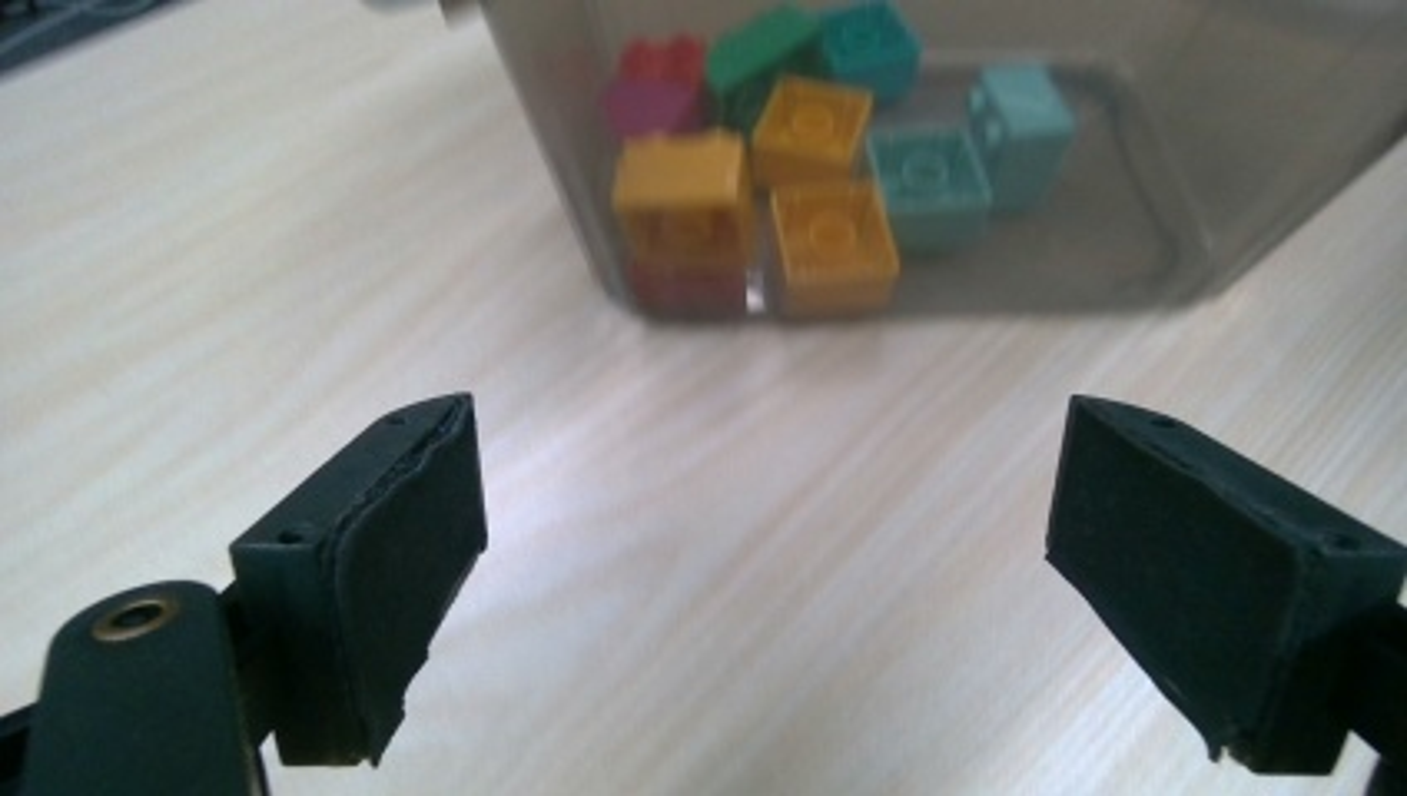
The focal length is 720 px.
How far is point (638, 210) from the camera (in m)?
0.18
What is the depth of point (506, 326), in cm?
23.0
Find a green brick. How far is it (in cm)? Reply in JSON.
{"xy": [768, 48], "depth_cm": 13.3}
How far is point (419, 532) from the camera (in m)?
0.08
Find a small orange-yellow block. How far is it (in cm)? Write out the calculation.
Position in the image: (808, 134)
Edge pixels: (758, 126), (858, 148)
Apparent span = sqrt((858 - 758)^2 + (148 - 126)^2) = 102 px
Actual span ≈ 2.3 cm
Depth = focal length * actual span / apparent span = 720 * 2.3 / 102 = 16.2 cm
